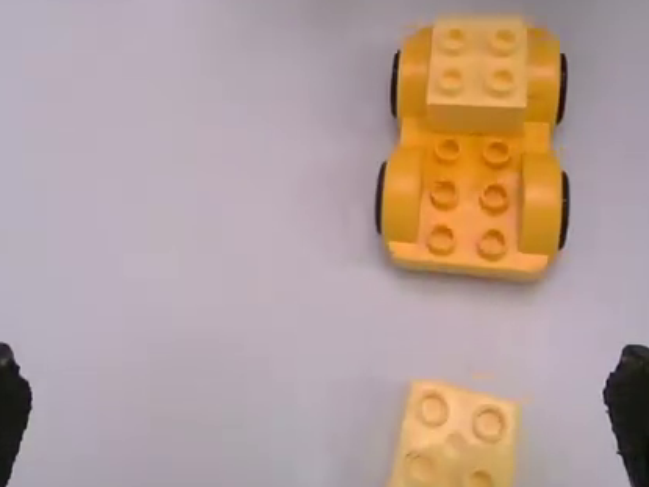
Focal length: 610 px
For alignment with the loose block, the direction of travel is right.
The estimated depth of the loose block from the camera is 16.8 centimetres.
